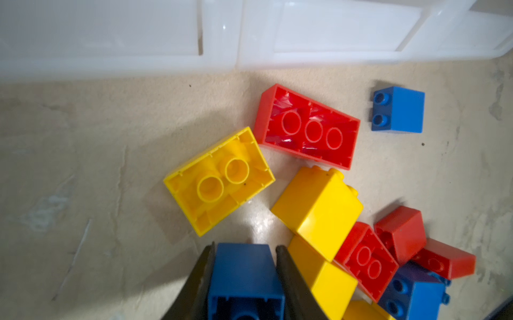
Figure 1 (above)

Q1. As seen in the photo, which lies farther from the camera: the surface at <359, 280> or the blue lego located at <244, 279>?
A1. the surface at <359, 280>

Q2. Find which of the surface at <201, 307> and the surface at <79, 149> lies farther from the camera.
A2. the surface at <79, 149>

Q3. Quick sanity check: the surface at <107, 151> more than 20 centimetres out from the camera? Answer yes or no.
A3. no

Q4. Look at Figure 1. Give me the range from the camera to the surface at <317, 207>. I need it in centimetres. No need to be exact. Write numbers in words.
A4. ten centimetres

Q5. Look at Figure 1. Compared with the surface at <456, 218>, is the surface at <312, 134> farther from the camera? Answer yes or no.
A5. no

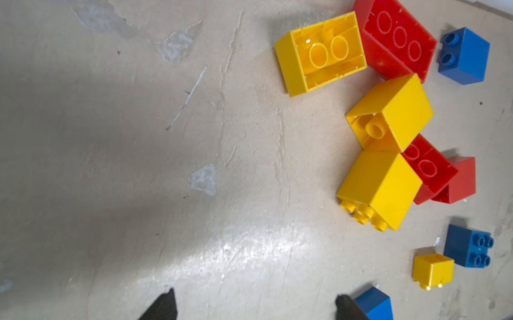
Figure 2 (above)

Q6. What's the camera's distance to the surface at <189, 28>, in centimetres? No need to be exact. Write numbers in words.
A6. fourteen centimetres

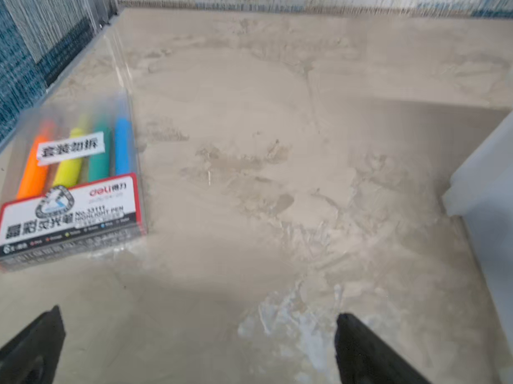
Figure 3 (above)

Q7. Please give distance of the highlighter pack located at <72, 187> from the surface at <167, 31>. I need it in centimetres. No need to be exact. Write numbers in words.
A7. twenty-five centimetres

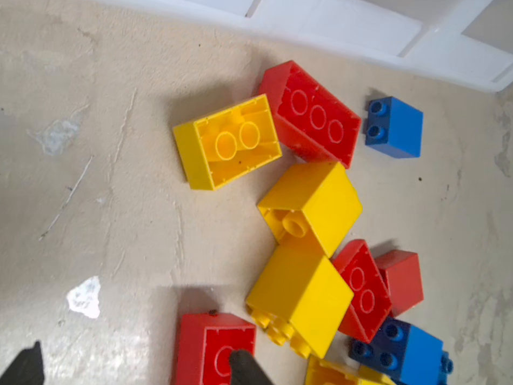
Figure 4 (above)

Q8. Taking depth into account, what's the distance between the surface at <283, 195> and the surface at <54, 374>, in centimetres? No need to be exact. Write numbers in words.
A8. fourteen centimetres

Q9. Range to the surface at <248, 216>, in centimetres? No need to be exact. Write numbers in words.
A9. twenty-two centimetres

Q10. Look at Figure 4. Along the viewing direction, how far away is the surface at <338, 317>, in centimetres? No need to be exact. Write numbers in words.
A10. twenty-two centimetres

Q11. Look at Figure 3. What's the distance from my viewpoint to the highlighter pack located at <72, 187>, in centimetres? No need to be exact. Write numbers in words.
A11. seventeen centimetres

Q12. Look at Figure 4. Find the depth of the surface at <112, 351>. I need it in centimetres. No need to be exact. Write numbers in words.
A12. sixteen centimetres

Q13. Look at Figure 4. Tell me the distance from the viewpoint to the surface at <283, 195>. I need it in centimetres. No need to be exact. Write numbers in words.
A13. twenty-two centimetres

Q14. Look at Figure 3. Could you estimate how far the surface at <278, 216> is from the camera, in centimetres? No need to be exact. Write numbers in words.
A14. twenty centimetres

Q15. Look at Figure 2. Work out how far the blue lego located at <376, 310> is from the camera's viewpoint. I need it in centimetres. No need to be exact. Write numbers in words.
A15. eighteen centimetres

